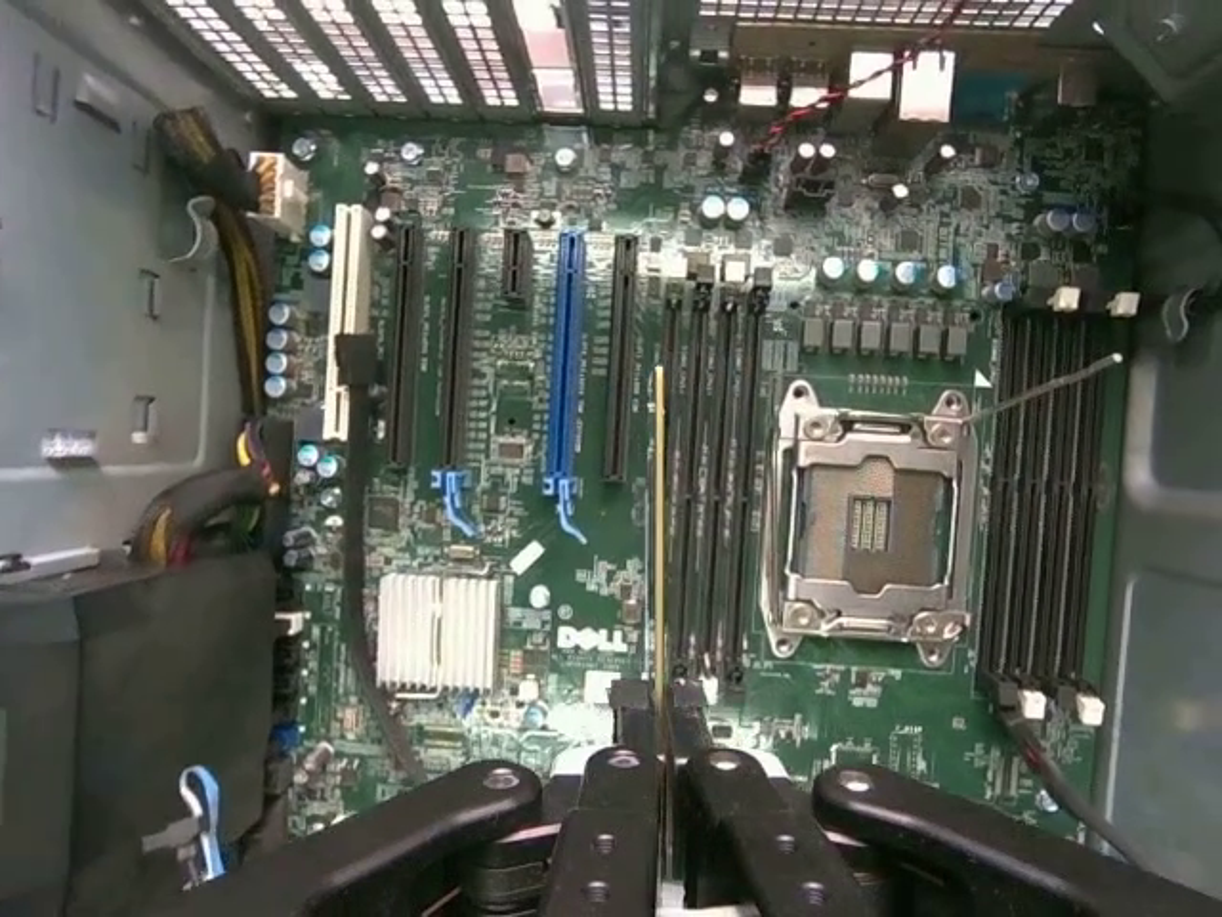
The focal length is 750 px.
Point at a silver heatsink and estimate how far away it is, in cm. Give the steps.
Location: (436, 629)
Opposite edges: (379, 628), (499, 634)
Apparent size = √((499 - 379)² + (634 - 628)²) = 120 px
Real size ≈ 4.5 cm
Distance from the camera = focal length · real size / apparent size = 750 · 4.5 / 120 = 28.1 cm
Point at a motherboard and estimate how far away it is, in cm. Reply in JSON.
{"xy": [518, 402], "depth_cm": 28.2}
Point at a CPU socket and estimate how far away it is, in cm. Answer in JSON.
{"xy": [867, 514], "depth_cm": 27.6}
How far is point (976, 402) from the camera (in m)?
0.275
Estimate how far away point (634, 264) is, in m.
0.271
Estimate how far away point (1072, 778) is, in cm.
27.7
